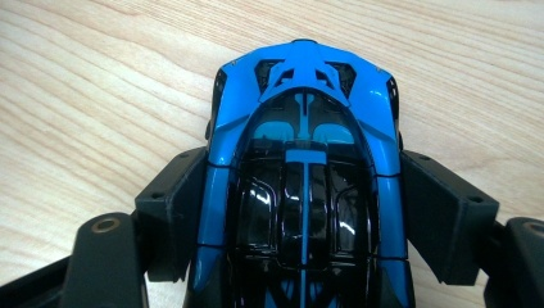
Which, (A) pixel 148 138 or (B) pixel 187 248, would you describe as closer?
(B) pixel 187 248

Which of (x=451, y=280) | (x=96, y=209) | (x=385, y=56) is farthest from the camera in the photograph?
(x=385, y=56)

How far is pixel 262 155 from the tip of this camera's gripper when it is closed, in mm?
32

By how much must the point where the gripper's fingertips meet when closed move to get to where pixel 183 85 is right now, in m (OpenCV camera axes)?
(-0.051, -0.039, 0.019)

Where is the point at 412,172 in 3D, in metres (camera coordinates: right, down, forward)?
(0.040, 0.005, 0.079)

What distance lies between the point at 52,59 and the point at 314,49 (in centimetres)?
13.1

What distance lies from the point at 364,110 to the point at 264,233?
0.047 meters

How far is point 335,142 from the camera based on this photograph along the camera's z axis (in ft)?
0.275

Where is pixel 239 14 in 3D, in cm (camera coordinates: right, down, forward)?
(-1.7, -7.2, 14.5)

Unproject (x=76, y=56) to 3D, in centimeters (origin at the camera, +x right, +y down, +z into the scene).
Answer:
(-9.7, -4.9, 13.7)

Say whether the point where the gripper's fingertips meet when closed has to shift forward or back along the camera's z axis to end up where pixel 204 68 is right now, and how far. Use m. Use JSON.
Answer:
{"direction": "forward", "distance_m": 0.022}

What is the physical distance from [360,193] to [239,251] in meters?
0.038

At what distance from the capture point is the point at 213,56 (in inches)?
5.39

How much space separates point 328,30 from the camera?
5.57 inches

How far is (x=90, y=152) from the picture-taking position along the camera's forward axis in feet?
0.397

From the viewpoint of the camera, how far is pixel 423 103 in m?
0.128

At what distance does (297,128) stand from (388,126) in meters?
0.027

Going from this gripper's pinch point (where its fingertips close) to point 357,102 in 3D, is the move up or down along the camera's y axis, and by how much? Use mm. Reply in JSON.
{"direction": "up", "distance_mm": 23}

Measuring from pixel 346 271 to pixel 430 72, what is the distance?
0.356 feet

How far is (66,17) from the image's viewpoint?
145 millimetres

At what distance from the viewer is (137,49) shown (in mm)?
138

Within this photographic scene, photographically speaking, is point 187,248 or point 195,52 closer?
point 187,248

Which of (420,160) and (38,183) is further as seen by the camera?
(38,183)

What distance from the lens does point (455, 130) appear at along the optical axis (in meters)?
0.124

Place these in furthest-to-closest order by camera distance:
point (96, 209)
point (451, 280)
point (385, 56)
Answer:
point (385, 56)
point (96, 209)
point (451, 280)

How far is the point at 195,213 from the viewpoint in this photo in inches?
2.99

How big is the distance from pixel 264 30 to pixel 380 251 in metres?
0.116
